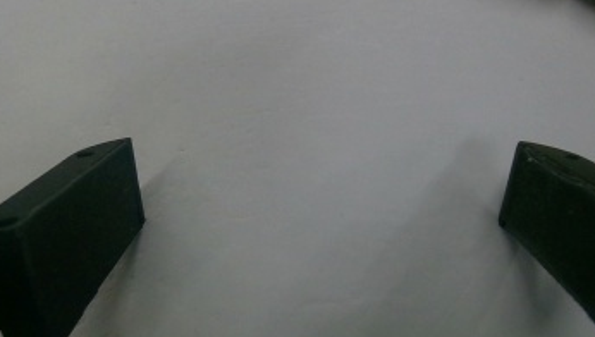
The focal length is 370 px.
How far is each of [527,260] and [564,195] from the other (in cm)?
3.3

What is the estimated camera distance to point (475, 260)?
0.309 ft

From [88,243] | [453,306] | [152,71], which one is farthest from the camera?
[152,71]

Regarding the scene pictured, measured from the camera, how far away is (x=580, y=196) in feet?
0.215

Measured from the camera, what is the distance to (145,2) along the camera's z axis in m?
0.126

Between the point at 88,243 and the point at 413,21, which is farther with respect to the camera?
the point at 413,21

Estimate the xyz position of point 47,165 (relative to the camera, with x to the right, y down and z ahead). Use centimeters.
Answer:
(-6.8, -0.1, 10.1)

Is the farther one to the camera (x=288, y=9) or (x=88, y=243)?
(x=288, y=9)

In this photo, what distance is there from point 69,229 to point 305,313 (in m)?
0.053

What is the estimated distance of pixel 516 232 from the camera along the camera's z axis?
0.283 feet

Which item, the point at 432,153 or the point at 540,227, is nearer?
the point at 540,227

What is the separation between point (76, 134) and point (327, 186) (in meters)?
0.073

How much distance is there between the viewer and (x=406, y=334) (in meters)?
0.087

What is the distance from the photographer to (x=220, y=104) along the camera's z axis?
11.0cm

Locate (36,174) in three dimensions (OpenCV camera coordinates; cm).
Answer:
(-7.0, 0.2, 10.0)

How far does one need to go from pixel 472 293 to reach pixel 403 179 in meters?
0.033

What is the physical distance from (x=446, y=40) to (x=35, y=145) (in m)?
0.129

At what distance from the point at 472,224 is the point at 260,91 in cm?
7.0

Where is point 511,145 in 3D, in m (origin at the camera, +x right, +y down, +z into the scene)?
(0.062, -0.007, 0.108)

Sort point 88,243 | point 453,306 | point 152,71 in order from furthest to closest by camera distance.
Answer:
point 152,71
point 453,306
point 88,243

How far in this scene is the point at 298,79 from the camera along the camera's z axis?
0.115 meters

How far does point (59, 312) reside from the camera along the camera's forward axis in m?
0.062

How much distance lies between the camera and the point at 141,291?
0.293 feet
